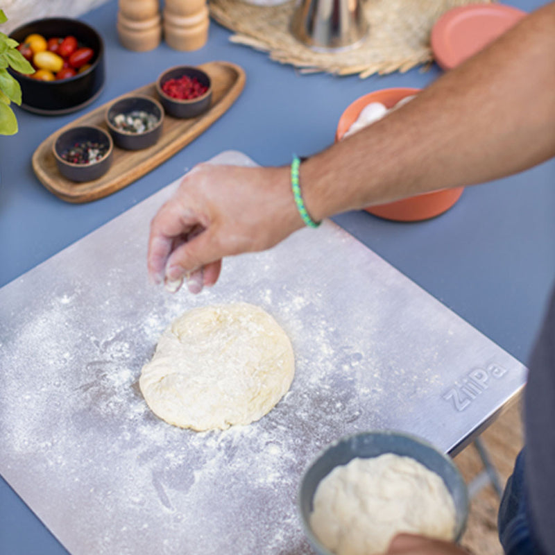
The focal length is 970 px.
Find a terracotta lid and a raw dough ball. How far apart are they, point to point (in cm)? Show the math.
Terracotta lid: pixel (470, 30), depth ≈ 148.6 cm
Raw dough ball: pixel (218, 368), depth ≈ 113.5 cm
Offset across the image ≈ 60.8 cm
Depth offset = 148.6 - 113.5 = 35.1 cm
Total distance = √(offset across the image² + depth offset²) = √(60.8² + 35.1²) = 70.2 cm
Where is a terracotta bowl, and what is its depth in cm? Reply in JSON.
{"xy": [413, 202], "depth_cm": 126.5}
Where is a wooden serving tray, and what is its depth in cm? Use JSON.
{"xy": [144, 157], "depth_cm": 132.6}
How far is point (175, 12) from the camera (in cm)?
143.4
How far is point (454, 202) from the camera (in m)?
1.308
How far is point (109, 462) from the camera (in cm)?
108.5
